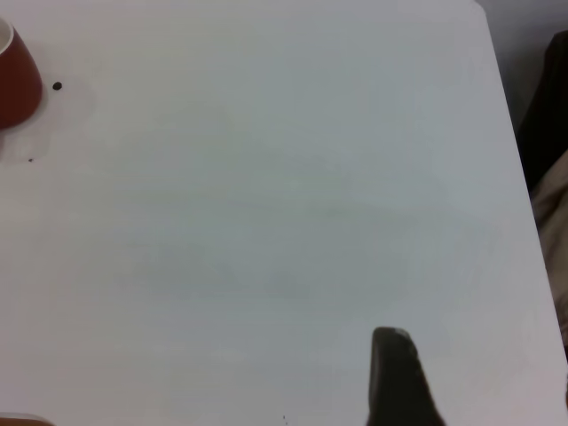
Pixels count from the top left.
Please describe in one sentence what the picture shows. The picture shows a mostly empty white tabletop with a dark red cup partly visible at the upper left, a few small dark specks nearby, a black gripper finger at the bottom, and dark and beige material beyond the table's right edge.
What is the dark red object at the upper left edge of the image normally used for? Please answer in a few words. Holding drinks
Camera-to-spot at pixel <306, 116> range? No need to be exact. I'd say 0.59 metres.
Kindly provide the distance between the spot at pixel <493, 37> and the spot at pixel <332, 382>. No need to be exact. It's about 0.63 metres.
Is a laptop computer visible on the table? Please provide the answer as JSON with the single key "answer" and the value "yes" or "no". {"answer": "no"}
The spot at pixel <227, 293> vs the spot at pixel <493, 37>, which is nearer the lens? Going with the spot at pixel <227, 293>.
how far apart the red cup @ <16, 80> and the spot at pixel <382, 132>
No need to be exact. Looks like 0.37 metres.
